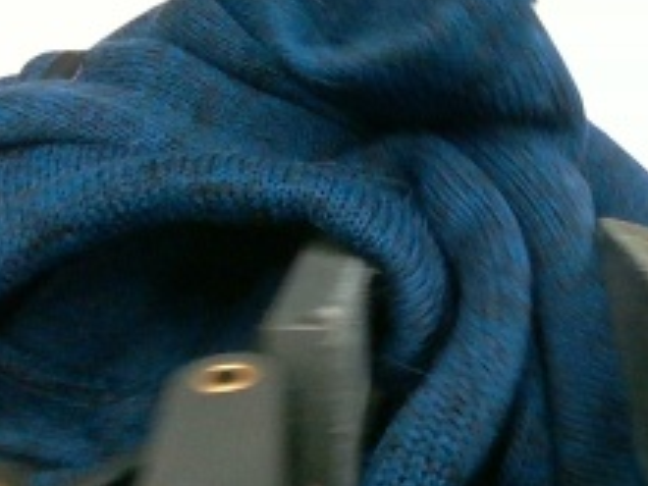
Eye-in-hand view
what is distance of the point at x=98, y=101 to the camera ~12.2 centimetres.
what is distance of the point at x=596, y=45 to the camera ~21.0 centimetres.
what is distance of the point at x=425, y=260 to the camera ~9.8 centimetres.
